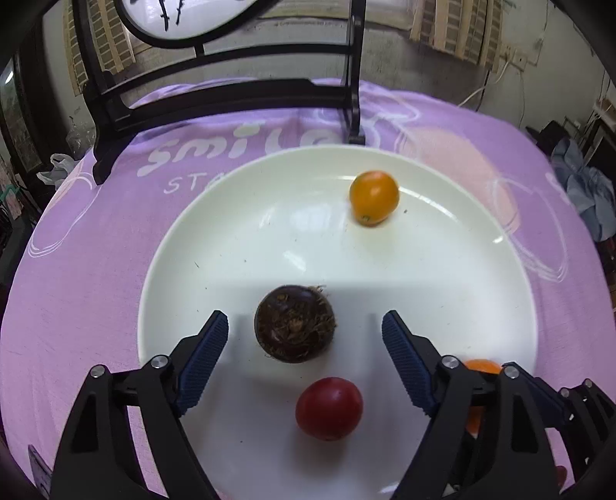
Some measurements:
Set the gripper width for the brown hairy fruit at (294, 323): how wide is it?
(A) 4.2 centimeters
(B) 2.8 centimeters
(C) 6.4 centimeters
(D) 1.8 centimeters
(A) 4.2 centimeters
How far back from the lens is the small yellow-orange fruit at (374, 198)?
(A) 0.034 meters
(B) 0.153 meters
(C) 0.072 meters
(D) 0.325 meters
(B) 0.153 meters
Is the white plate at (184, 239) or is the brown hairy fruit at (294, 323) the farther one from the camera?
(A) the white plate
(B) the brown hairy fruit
(A) the white plate
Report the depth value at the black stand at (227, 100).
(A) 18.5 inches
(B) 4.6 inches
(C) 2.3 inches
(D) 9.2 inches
(D) 9.2 inches
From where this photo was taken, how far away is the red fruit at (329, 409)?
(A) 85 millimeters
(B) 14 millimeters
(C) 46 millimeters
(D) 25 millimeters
(A) 85 millimeters
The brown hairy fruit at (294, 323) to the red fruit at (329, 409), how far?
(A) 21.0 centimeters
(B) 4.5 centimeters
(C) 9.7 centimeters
(B) 4.5 centimeters
